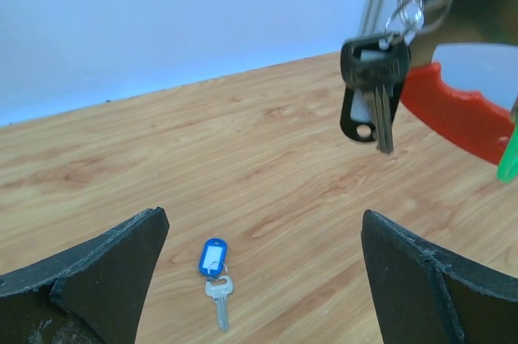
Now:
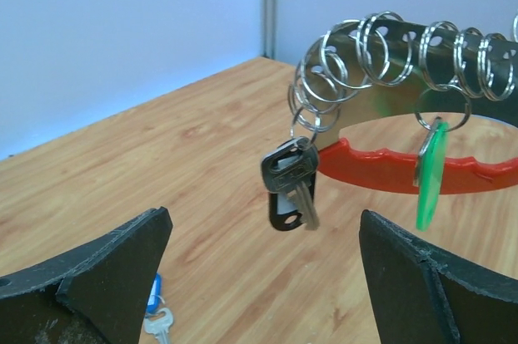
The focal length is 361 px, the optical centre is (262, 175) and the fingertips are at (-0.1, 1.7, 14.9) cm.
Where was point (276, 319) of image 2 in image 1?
[331, 315]
